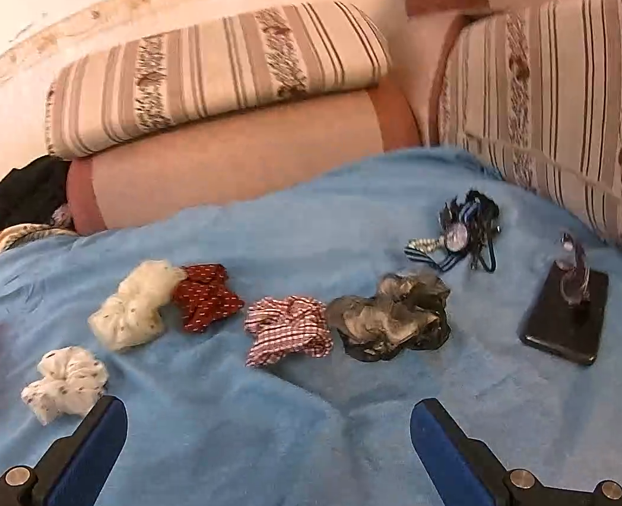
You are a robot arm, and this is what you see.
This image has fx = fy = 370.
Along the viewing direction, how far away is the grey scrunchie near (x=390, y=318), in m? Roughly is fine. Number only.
0.24

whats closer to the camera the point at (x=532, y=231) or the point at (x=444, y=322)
point at (x=444, y=322)

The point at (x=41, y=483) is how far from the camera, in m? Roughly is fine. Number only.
0.05

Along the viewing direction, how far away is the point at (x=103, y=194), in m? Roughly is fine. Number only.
0.69

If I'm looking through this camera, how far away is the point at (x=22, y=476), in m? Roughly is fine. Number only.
0.05

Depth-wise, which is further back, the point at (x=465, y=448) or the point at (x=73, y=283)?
point at (x=73, y=283)

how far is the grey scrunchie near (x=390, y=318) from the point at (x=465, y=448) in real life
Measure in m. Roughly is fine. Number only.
0.17

